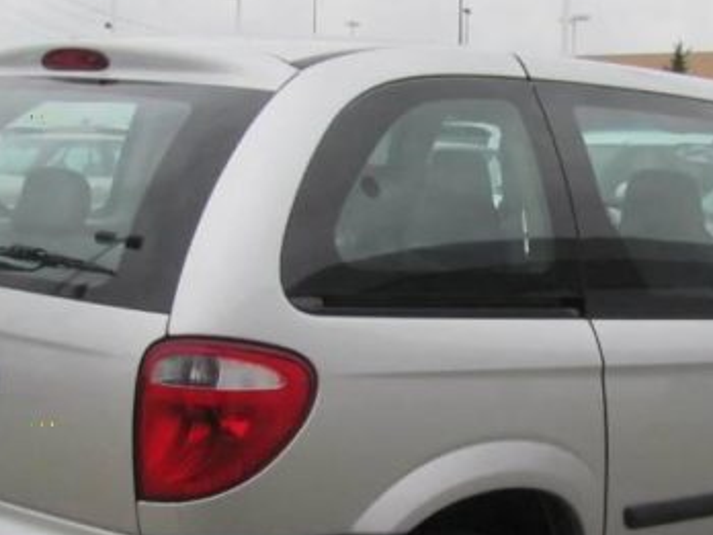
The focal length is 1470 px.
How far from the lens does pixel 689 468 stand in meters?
3.75

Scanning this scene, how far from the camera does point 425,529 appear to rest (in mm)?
3261

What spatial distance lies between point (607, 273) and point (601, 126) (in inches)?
17.4

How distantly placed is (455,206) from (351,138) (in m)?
0.33

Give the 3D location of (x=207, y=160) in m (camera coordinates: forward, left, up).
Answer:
(3.14, 0.31, 0.23)

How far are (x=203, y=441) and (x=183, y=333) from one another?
0.72 feet

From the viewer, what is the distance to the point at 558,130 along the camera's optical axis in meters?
3.71

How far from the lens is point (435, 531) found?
328 cm

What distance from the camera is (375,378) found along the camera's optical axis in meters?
3.07

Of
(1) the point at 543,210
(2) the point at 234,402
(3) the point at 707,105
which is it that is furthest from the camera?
(3) the point at 707,105

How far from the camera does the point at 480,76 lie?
11.9ft

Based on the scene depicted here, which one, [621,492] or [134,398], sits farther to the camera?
[621,492]

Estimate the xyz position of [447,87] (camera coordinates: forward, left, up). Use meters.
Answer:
(3.53, -0.22, 0.43)

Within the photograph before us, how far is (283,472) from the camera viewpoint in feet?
9.68

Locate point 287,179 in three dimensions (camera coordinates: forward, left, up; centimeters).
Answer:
(311, 14, 19)

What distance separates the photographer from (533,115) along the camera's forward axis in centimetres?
368

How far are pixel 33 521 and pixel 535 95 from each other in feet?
5.28

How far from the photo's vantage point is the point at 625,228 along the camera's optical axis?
12.3 feet

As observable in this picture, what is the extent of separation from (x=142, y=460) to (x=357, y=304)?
56 cm

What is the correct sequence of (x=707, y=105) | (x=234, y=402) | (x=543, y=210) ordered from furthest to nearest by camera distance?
(x=707, y=105) > (x=543, y=210) > (x=234, y=402)

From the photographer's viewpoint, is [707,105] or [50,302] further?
[707,105]

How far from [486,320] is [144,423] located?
85 centimetres
